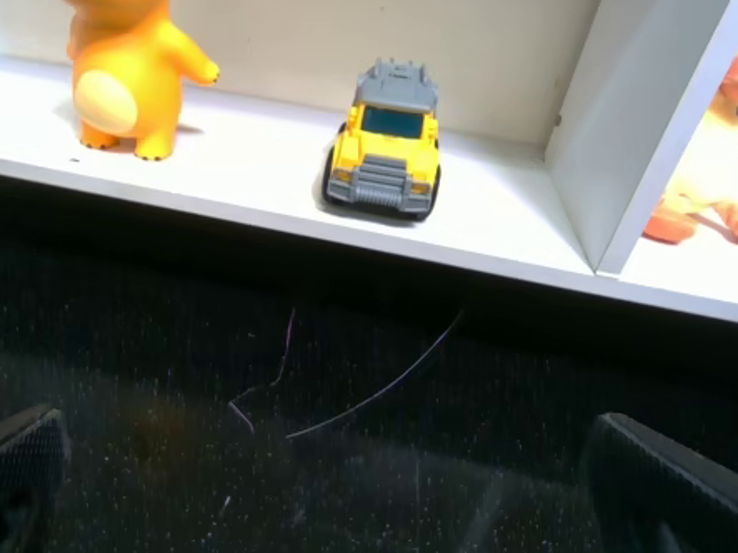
distance from the point at <612, 518> to the yellow truck @ <388, 139> is roughly 22.9 cm
Seen from the camera, the yellow truck @ <388, 139> lies at a depth of 29.2 cm.
Looking through the camera, the point at <420, 313> is about 40.6 cm away.
The distance of the point at <683, 343> from the point at <182, 307> is about 36.9 cm.
